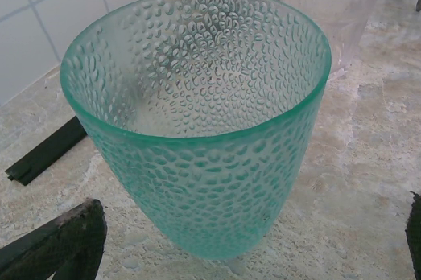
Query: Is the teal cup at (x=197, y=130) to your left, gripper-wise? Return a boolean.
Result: True
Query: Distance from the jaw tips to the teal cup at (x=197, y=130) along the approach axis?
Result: 0.065 m.
